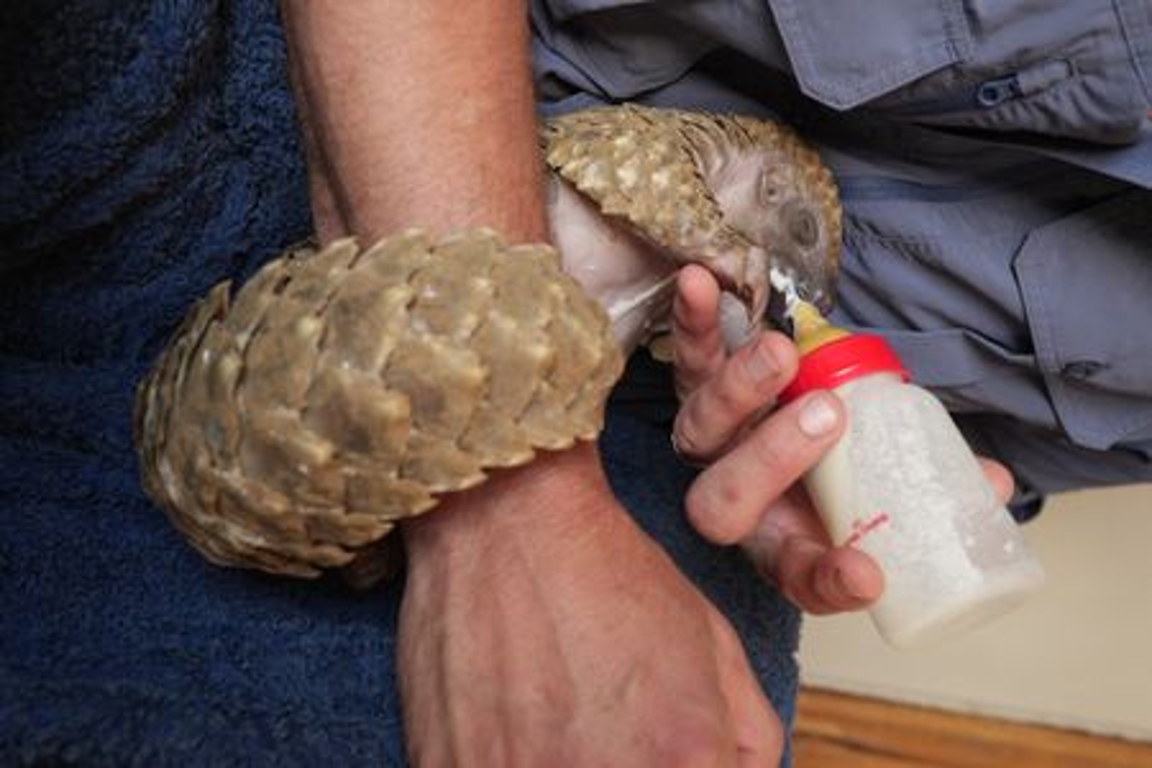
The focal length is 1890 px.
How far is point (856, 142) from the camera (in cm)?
78.8
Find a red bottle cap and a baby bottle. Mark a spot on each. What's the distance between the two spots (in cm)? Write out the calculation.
Red bottle cap: at (843, 364), depth ≈ 61.4 cm
Baby bottle: at (907, 492), depth ≈ 59.1 cm
Difference in the image plane ≈ 4.4 cm
Depth difference = 61.4 − 59.1 = 2.3 cm
Total distance = √(difference in the image plane² + depth difference²) = √(4.4² + 2.3²) = 5.0 cm
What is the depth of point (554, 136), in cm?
69.9
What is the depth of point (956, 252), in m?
0.78
